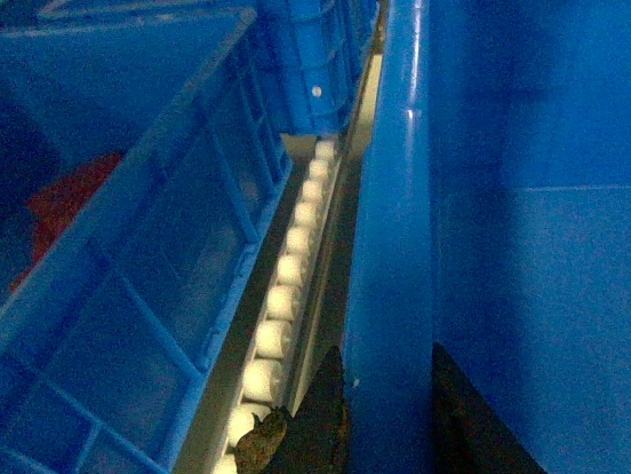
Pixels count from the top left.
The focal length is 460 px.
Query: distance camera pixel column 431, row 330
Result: Around 8.7 cm
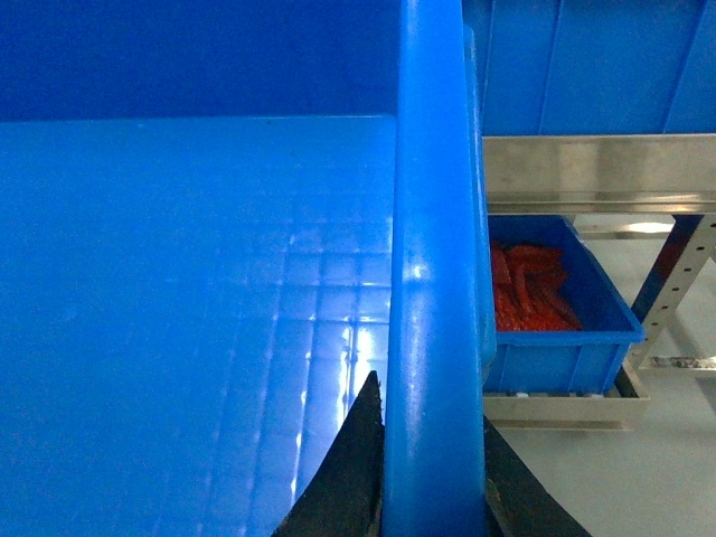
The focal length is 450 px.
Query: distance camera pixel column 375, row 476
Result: Around 6.9 cm
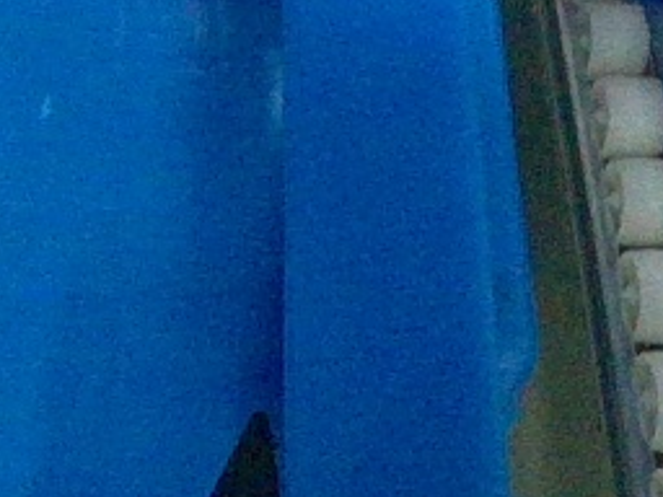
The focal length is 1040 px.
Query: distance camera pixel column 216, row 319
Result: Around 24.6 cm
